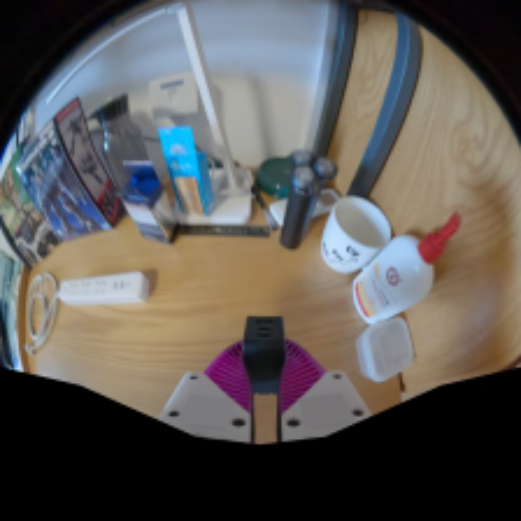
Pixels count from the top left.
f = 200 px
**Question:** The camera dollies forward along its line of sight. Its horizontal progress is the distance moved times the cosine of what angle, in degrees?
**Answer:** Roughly 60°.

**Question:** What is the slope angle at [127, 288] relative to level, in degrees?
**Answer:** Roughly 3°.

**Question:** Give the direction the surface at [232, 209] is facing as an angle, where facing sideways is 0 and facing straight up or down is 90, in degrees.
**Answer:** Roughly 84°.

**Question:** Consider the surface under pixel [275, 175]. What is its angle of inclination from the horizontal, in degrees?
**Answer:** Roughly 1°.

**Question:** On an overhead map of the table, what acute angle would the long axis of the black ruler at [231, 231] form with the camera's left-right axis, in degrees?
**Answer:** Roughly 1°.

